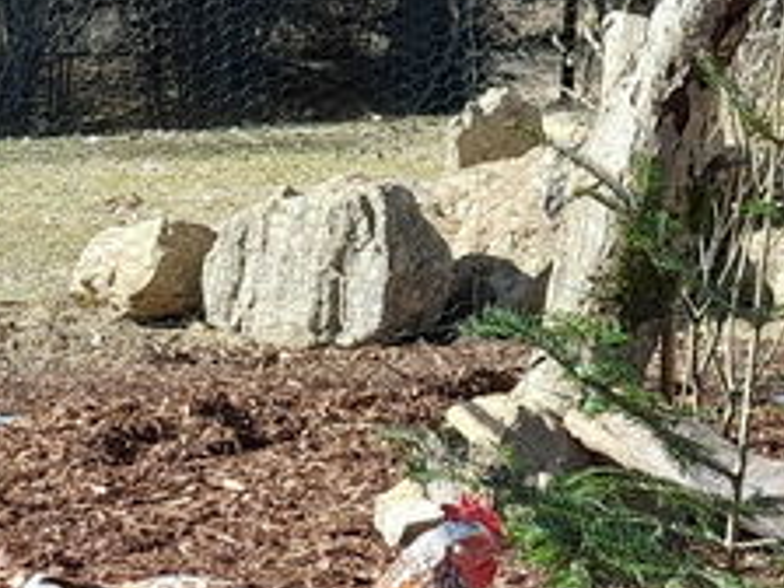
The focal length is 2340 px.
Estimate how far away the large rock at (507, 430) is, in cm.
558.6
